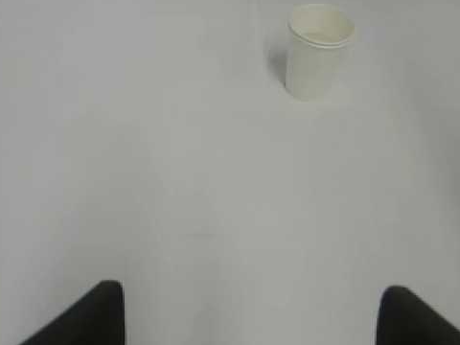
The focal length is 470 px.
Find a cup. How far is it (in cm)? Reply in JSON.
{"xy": [320, 27], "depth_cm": 52.2}
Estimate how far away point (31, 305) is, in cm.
36.2
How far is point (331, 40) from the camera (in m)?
0.521
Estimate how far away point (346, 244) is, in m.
0.417
